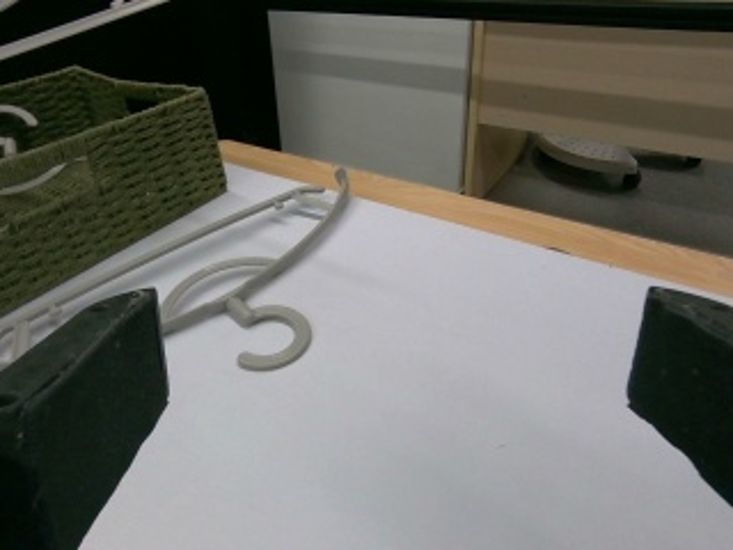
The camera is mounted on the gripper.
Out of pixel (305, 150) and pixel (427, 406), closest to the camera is pixel (427, 406).
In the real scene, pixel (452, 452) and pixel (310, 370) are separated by 4.5in, point to point.
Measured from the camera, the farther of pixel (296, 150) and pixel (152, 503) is pixel (296, 150).
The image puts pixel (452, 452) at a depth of 11.5in.
